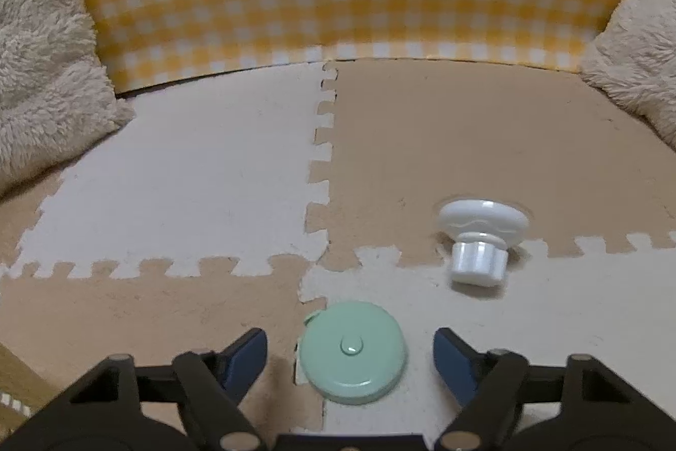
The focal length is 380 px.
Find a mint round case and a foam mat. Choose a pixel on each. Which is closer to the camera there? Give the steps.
Mint round case: at (353, 358), depth: about 16.4 cm
Foam mat: at (184, 189), depth: about 27.3 cm
Depths: 16.4 < 27.3
Answer: mint round case
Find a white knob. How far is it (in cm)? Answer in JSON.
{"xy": [480, 239], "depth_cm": 18.1}
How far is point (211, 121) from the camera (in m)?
0.337
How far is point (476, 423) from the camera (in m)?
0.061
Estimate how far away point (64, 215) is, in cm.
26.8
